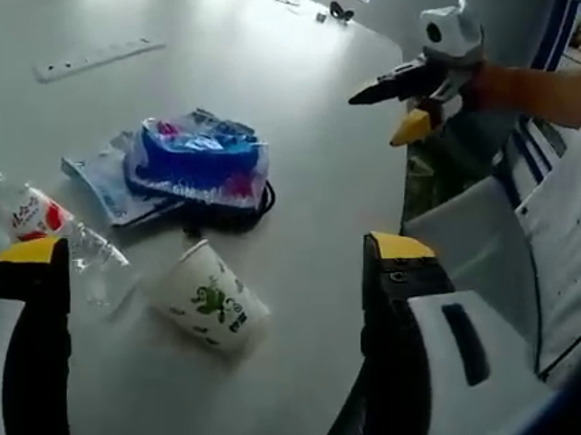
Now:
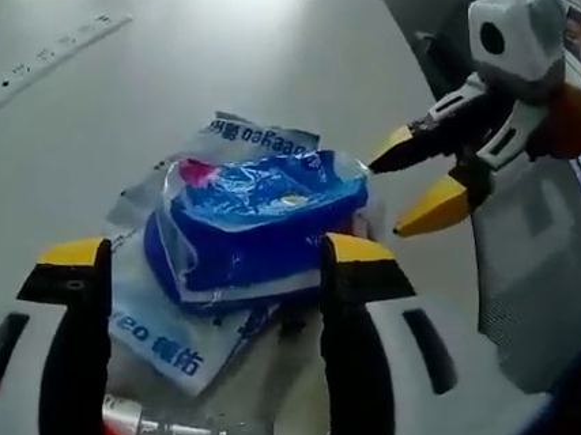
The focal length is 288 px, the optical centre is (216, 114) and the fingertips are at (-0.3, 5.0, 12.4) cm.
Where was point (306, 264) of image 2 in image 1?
[210, 185]
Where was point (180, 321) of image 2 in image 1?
[126, 193]
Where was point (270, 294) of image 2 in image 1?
[181, 194]
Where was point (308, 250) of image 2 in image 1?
[216, 179]
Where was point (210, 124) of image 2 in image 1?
[190, 113]
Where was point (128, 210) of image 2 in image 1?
[123, 141]
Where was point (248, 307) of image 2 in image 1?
[165, 196]
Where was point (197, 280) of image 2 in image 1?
[143, 173]
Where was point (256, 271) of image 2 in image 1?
[178, 179]
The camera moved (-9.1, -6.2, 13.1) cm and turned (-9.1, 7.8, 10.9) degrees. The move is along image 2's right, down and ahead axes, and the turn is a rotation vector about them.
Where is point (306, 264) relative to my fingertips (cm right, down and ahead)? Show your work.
Same point in image 1: (210, 185)
Lens distortion: too large to triangulate
Estimated depth ~ 15.5 cm
Right of the camera ~ 5.6 cm
Down from the camera ~ 9.4 cm
From the fingertips = (right, down, depth) - fingertips = (5.6, 9.4, 15.5) - (-0.3, 5.0, 12.4) = (5.9, 4.4, 3.1) cm
Between the fingers? no
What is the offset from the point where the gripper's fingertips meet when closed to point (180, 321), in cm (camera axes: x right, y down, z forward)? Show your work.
Same point in image 1: (126, 193)
Lens distortion: too large to triangulate
Estimated depth ~ 13.0 cm
Right of the camera ~ -2.0 cm
Down from the camera ~ 11.7 cm
From the fingertips = (right, down, depth) - fingertips = (-2.0, 11.7, 13.0) - (-0.3, 5.0, 12.4) = (-1.7, 6.7, 0.6) cm
Between the fingers? no
